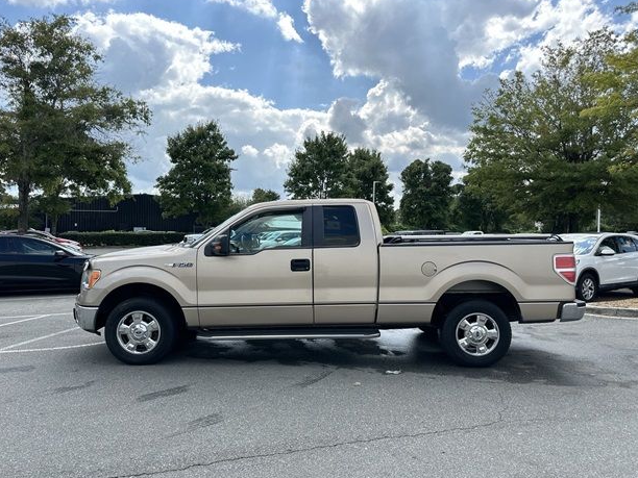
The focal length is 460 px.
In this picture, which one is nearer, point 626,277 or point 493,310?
point 493,310

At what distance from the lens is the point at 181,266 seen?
5.31m

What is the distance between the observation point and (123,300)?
5.51 meters

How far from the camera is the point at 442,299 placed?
18.3ft

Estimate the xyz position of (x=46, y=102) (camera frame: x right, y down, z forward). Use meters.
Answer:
(-9.93, -4.97, 16.73)

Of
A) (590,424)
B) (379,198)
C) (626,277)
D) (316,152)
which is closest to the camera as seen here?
(590,424)

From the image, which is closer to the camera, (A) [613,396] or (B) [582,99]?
(A) [613,396]

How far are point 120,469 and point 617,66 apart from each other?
1216 centimetres

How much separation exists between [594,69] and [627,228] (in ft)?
145

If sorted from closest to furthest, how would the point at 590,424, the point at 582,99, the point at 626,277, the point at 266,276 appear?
the point at 590,424
the point at 266,276
the point at 626,277
the point at 582,99

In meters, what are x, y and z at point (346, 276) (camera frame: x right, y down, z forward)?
(0.31, 0.43, 5.29)

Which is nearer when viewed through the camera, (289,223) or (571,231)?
(289,223)

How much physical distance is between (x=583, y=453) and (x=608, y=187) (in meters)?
18.4

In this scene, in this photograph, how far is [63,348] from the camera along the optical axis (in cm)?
629

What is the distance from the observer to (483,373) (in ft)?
17.1

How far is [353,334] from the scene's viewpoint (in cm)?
526

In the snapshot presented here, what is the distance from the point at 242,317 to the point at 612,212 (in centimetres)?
2161

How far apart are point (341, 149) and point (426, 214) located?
18049mm

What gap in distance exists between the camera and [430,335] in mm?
6959

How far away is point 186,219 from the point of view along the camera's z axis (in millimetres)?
45353

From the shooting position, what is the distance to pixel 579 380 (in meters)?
5.05

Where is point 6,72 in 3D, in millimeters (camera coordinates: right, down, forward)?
(-11083, -5921, 16290)

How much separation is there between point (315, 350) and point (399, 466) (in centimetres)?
308
